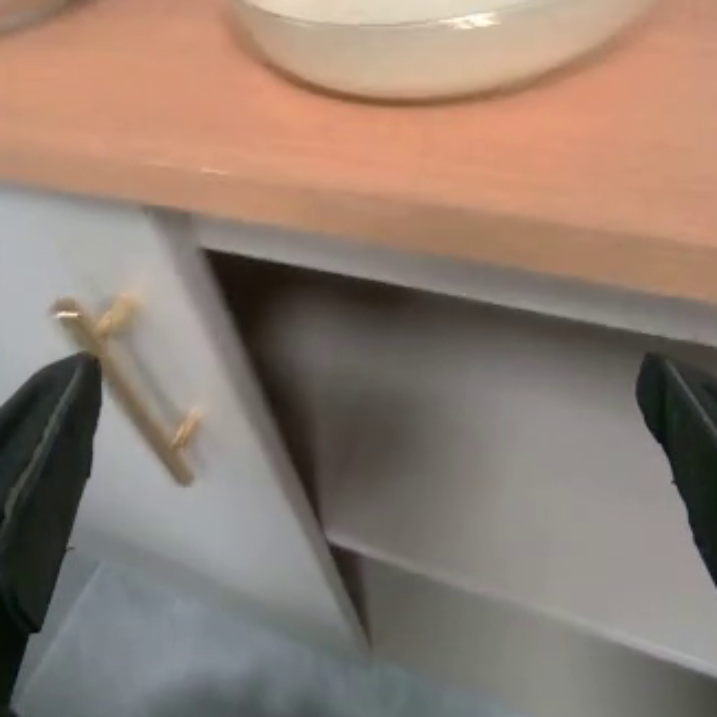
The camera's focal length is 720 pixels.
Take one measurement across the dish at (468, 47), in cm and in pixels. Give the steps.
Physical span ≈ 9.7 cm
Opposite edges: (254, 47), (598, 47)
Span in pixels = 598 - 254 = 344 px
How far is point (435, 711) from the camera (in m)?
0.831
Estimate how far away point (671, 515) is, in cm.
50.5
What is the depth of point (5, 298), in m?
0.362
